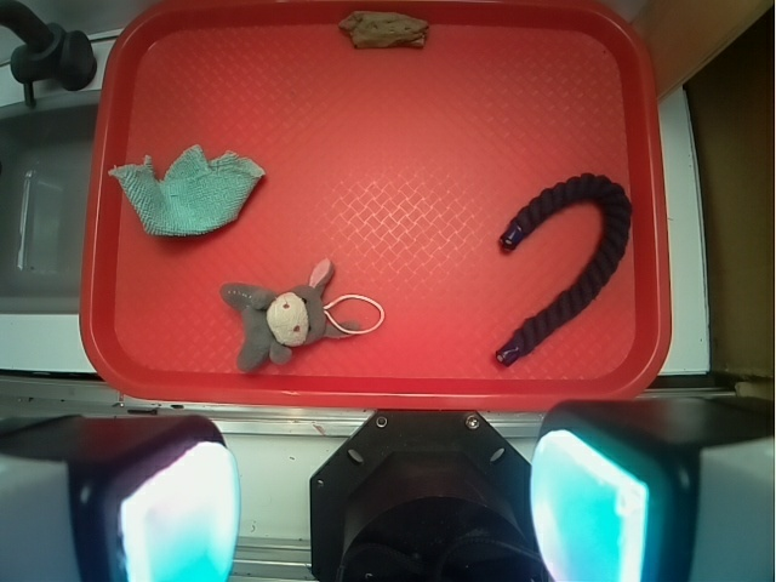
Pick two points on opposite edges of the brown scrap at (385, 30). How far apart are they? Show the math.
Physical size: about 6.8 cm
Edges: (340, 30), (427, 30)
Size in the image = 427 - 340 = 87 px
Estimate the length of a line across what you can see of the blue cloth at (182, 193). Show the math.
Physical size: about 9.0 cm
Edges: (131, 204), (262, 176)
Size in the image = sqrt((262 - 131)^2 + (204 - 176)^2) = 134 px
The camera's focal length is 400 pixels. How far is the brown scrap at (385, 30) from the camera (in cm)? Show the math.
Depth = focal length * physical size / size in the image = 400 * 6.8 / 87 = 31.3 cm
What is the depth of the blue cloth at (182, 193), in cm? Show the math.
Depth = focal length * physical size / size in the image = 400 * 9.0 / 134 = 26.9 cm
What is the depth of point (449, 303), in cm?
28.7
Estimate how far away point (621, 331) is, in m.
0.283
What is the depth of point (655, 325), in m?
0.272
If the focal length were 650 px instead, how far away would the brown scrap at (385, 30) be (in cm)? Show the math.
Depth = focal length * physical size / size in the image = 650 * 6.8 / 87 = 50.8 cm
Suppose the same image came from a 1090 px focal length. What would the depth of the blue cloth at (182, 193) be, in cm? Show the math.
Depth = focal length * physical size / size in the image = 1090 * 9.0 / 134 = 73.2 cm
